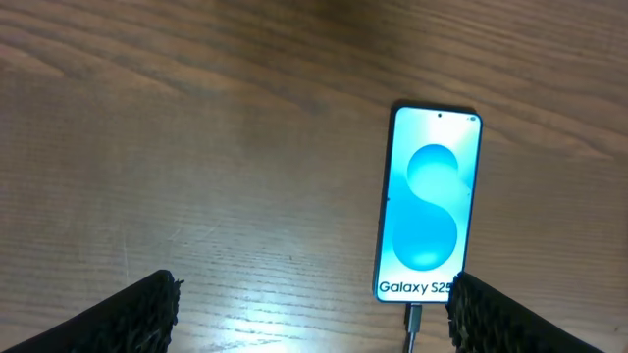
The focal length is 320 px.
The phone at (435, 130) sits 9.8 inches from the camera.
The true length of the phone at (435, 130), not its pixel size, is 6.3 inches.
